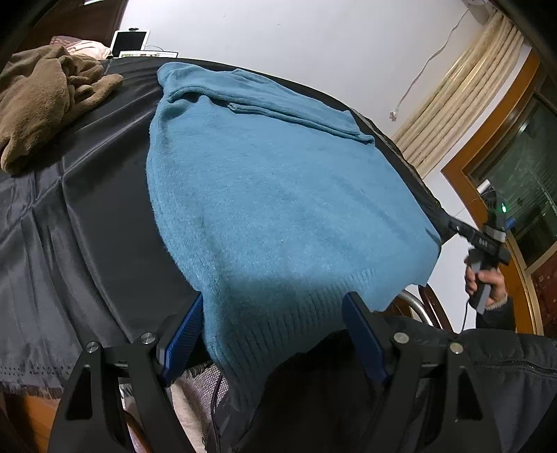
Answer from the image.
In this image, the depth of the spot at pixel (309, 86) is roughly 38.1 inches.
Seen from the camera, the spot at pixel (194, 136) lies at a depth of 7.7 inches.
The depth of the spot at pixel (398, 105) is 40.0 inches.
